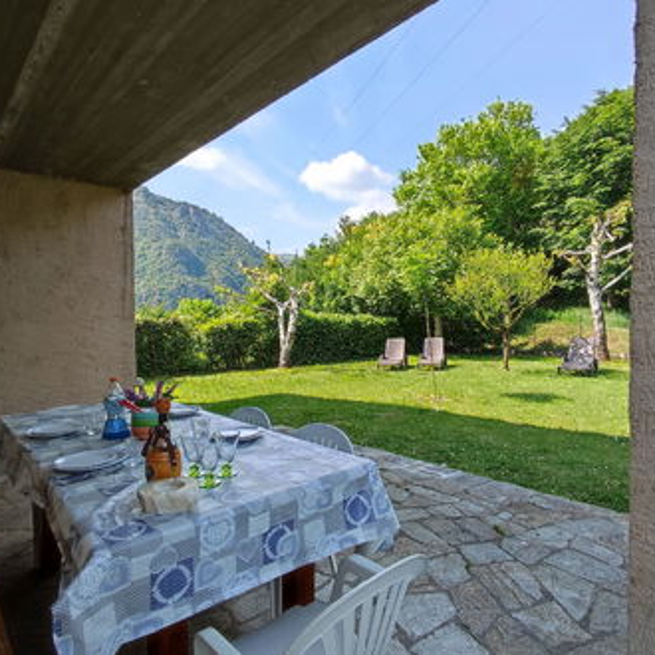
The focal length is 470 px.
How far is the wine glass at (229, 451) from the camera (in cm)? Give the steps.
Edge pixels: (230, 430), (222, 480)
Actual span ~ 17.7 cm
Apparent span = sqrt((230 - 222)**2 + (480 - 430)**2) = 51 px
Depth = focal length * actual span / apparent span = 470 * 17.7 / 51 = 163.1 cm
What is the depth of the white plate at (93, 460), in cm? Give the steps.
Edge pixels: (52, 465), (126, 457)
Actual span ~ 24.3 cm
Apparent span = sqrt((126 - 52)**2 + (465 - 457)**2) = 74 px
Depth = focal length * actual span / apparent span = 470 * 24.3 / 74 = 154.3 cm
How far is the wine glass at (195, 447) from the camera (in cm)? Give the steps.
Edge pixels: (199, 416), (191, 477)
Actual span ~ 19.0 cm
Apparent span = sqrt((199 - 191)**2 + (477 - 416)**2) = 62 px
Depth = focal length * actual span / apparent span = 470 * 19.0 / 62 = 144.0 cm
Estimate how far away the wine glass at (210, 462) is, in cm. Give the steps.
Edge pixels: (210, 436), (208, 489)
Actual span ~ 15.8 cm
Apparent span = sqrt((210 - 208)**2 + (489 - 436)**2) = 53 px
Depth = focal length * actual span / apparent span = 470 * 15.8 / 53 = 140.1 cm
